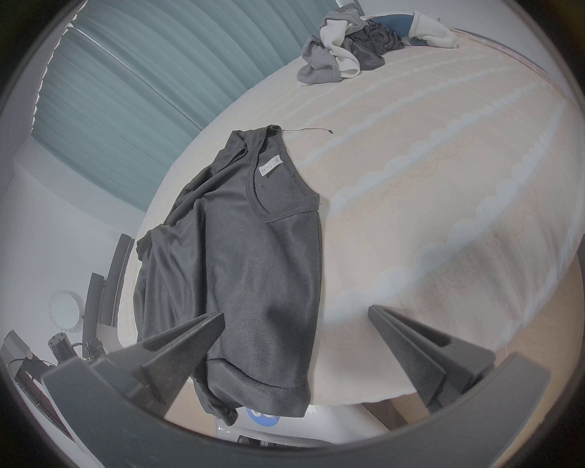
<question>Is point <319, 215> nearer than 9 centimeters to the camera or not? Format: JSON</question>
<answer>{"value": false}</answer>
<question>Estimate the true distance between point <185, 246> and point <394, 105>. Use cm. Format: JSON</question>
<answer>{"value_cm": 36.1}</answer>
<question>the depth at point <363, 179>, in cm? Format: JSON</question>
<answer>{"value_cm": 11.9}</answer>
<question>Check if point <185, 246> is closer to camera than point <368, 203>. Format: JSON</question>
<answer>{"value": false}</answer>
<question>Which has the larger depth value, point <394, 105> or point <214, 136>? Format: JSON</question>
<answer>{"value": "point <214, 136>"}</answer>
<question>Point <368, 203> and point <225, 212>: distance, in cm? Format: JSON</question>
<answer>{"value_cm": 17.7}</answer>
